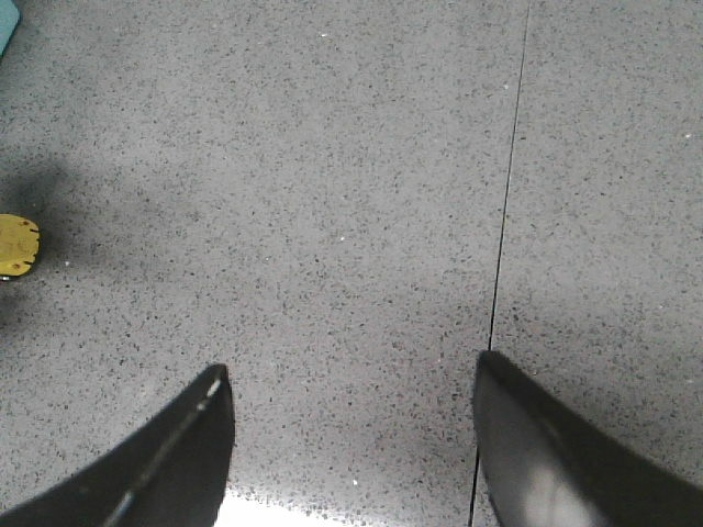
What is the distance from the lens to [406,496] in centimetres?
30.9

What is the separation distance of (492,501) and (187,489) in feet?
0.190

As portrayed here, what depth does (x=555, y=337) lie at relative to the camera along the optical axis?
1.078 ft

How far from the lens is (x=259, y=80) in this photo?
427 mm

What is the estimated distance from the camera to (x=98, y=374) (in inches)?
14.17

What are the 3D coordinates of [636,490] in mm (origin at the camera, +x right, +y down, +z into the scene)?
(35, 29, 66)

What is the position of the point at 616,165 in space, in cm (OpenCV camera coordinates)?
(17.8, -5.7, 36.2)

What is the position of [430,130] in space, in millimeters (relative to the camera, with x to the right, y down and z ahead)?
(59, -87, 391)

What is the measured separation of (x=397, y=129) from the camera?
395 mm

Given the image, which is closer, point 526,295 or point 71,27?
point 526,295

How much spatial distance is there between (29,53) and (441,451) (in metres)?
0.464

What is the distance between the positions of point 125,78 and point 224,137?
0.358 ft

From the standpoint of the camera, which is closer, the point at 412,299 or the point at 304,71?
the point at 412,299

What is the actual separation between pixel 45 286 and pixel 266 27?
26.1cm

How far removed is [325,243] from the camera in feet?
1.216

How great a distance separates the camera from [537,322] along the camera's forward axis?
33.3 centimetres

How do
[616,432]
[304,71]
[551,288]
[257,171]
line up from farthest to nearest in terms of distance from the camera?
[304,71]
[257,171]
[551,288]
[616,432]

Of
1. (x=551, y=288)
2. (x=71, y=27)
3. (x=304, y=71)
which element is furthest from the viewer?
(x=71, y=27)

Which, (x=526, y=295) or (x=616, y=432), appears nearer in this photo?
(x=616, y=432)

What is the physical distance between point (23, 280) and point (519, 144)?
1.199ft

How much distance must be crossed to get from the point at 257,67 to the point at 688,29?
31.9 centimetres

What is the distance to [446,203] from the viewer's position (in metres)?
0.369

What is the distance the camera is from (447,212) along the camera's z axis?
1.202 ft
